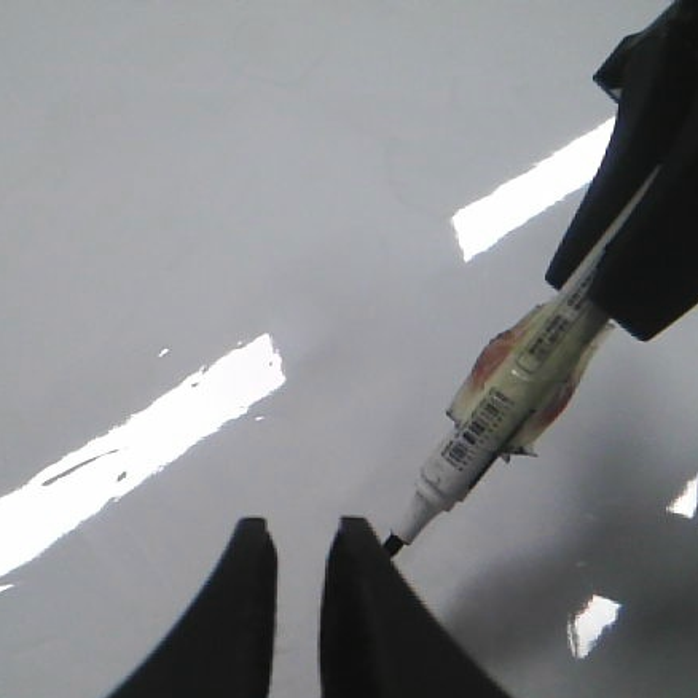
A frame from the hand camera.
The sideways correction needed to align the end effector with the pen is 2.1 inches to the right.
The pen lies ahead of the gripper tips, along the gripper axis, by 3.6 inches.
